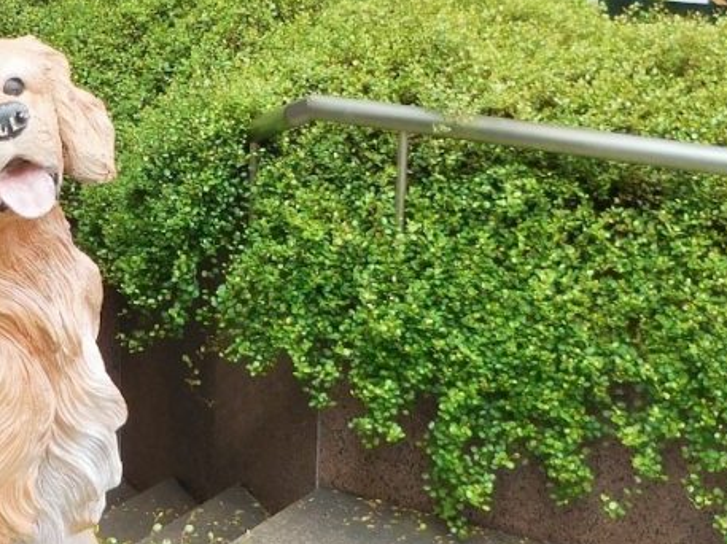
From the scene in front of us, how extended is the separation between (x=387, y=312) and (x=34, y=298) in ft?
6.94

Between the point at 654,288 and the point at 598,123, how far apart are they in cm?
51

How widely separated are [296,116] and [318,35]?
1.48 feet

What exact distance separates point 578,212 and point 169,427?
1.89 meters

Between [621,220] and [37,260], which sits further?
[621,220]

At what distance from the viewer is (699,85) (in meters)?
5.14

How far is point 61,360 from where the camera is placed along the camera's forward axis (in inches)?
118

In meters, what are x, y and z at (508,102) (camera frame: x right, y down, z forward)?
(0.40, -0.47, 4.97)

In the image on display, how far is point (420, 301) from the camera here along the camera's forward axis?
16.3 ft

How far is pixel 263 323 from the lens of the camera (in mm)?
5184

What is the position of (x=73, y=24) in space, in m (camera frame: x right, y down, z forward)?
(-0.97, -0.83, 5.87)

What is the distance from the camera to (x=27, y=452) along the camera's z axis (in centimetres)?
296

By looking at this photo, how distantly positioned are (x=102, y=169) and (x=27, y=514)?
1.98 feet

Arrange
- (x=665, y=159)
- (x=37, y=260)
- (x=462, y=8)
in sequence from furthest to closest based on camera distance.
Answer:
(x=462, y=8) > (x=665, y=159) > (x=37, y=260)

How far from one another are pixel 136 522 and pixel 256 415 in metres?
0.58

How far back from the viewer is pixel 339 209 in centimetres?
510

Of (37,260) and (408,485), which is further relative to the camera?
(408,485)

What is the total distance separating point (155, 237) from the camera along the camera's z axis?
5371mm

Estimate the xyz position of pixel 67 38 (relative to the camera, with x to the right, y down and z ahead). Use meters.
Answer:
(-0.98, -0.78, 5.81)

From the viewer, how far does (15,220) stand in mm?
2902

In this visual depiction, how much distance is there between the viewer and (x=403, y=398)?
16.6 feet

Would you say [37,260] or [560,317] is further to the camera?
[560,317]

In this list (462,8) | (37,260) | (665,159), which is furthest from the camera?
(462,8)
